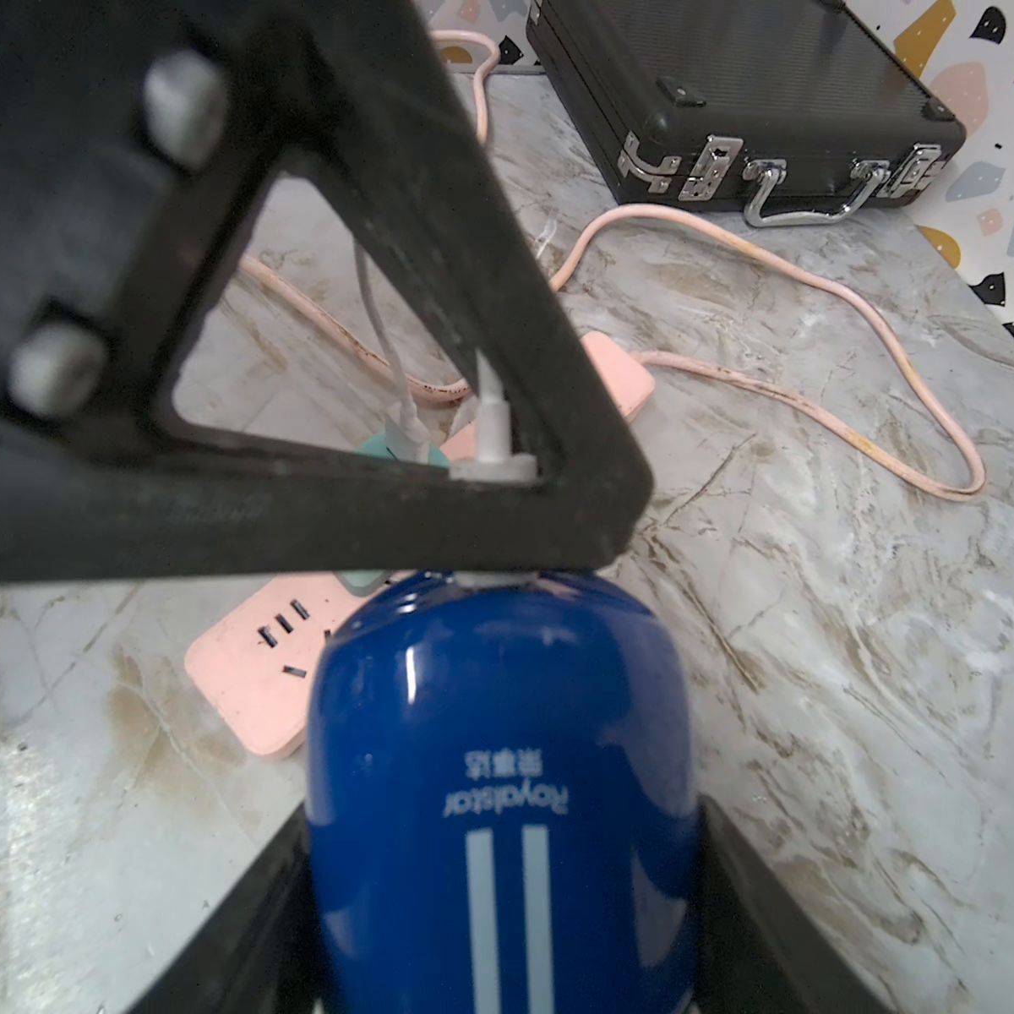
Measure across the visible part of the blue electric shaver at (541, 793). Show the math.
Actual span ~ 5.5 cm
Edge pixels: (308, 793), (697, 793)
Span in pixels = 697 - 308 = 389 px
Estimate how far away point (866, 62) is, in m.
0.451
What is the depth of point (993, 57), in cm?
44.1
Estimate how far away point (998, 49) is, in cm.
43.7
